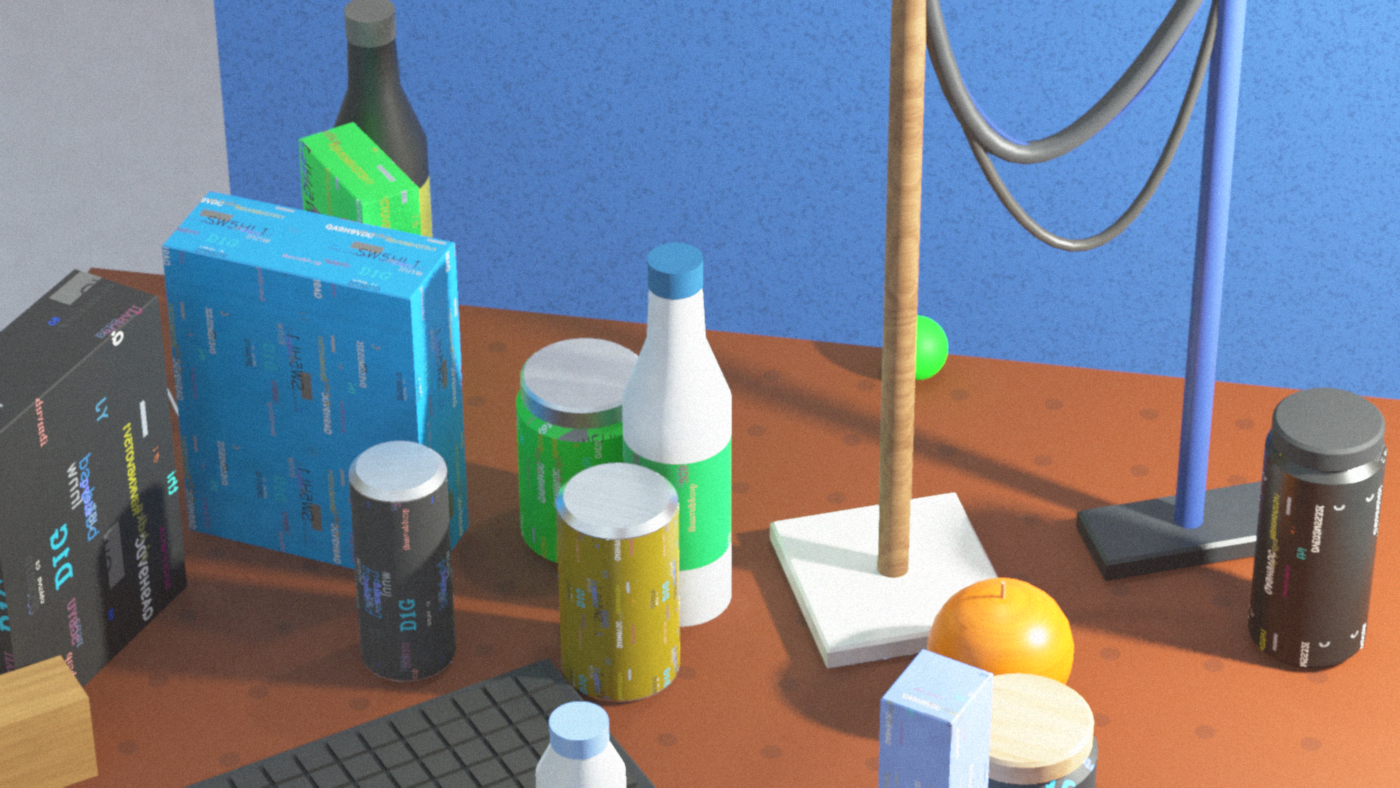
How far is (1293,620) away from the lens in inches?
89.32

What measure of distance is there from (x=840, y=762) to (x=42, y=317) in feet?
1.621

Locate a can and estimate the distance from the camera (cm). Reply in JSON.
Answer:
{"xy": [618, 582], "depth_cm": 221.7}

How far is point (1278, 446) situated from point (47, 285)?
6.236ft

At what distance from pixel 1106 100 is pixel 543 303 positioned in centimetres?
86.2

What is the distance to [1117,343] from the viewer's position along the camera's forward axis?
2.909m

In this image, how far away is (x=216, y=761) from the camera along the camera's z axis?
223.4cm

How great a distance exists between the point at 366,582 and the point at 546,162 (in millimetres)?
714

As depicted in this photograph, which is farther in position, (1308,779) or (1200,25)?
(1200,25)

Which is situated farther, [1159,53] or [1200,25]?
[1200,25]

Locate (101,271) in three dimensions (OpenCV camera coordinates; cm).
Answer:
(-38.1, -7.8, 261.8)

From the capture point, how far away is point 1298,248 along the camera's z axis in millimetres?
2835

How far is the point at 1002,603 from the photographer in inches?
87.54

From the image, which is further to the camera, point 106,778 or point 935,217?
point 935,217

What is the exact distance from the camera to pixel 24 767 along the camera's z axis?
2.197m

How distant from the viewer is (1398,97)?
275.2cm

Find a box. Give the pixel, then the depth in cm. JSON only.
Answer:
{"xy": [306, 367], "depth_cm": 229.3}

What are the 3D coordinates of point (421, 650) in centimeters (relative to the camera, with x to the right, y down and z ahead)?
(-15.4, 14.2, 227.0)

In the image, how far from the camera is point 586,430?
2309 millimetres
